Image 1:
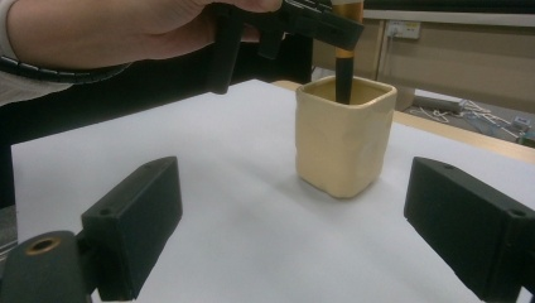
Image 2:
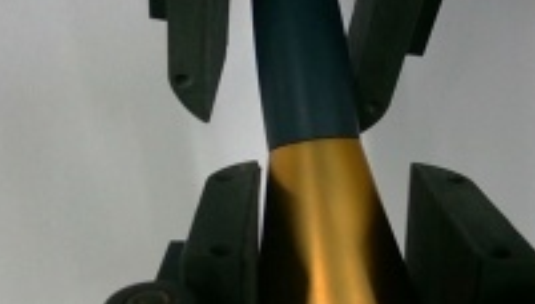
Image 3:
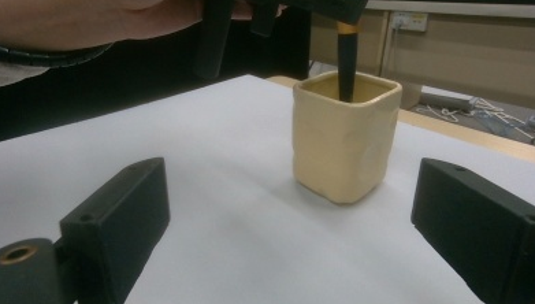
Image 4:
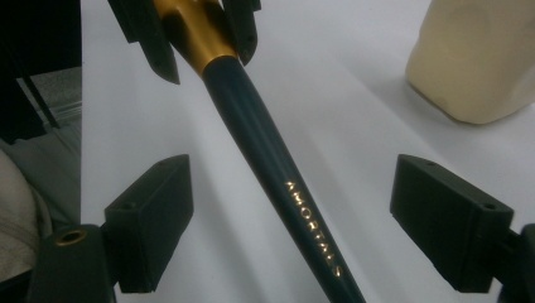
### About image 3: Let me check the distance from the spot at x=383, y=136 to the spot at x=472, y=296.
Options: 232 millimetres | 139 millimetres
139 millimetres

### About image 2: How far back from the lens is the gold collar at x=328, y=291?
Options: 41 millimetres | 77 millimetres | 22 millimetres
77 millimetres

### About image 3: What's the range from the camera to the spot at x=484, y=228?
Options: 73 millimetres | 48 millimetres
73 millimetres

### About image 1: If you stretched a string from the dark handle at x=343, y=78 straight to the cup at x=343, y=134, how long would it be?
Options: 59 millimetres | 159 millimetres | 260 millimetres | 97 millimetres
59 millimetres

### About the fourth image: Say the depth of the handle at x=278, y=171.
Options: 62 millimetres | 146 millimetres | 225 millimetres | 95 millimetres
95 millimetres

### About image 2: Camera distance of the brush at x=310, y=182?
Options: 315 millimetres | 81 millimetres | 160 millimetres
81 millimetres

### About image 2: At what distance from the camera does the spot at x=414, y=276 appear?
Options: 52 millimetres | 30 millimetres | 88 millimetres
88 millimetres

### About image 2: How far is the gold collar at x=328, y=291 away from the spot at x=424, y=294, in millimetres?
17 millimetres

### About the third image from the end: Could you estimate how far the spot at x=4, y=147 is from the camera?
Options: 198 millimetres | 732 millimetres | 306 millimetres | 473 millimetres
198 millimetres

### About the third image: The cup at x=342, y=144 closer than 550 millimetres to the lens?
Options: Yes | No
Yes

